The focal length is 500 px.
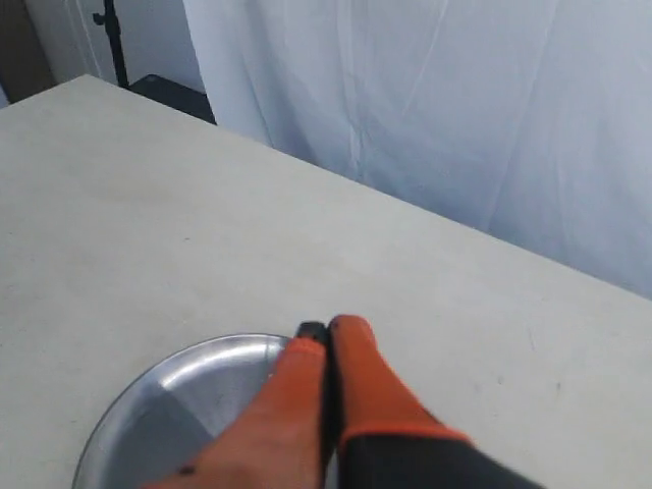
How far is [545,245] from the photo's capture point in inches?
30.45

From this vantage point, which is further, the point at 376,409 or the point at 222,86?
the point at 222,86

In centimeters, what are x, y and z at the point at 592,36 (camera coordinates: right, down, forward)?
(30.9, -21.7, 58.5)

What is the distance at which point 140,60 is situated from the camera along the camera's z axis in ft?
4.893

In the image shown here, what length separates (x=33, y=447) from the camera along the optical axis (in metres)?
0.441

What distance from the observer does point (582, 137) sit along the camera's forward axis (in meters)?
0.654

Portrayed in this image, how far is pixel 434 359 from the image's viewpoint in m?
0.534

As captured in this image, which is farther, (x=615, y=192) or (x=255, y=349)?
(x=615, y=192)

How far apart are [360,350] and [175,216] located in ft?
2.090

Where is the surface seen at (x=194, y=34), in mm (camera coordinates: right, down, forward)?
(-236, -344, 916)

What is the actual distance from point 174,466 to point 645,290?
0.655 meters

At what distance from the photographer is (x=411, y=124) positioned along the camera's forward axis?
2.665 feet

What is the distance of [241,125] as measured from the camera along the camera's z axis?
1035 mm

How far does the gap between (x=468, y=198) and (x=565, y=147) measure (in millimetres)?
179

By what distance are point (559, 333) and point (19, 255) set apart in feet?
2.126

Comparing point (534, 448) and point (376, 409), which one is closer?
point (376, 409)

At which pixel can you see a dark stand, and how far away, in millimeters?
(114, 41), 1212 millimeters

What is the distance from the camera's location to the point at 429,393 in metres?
0.502
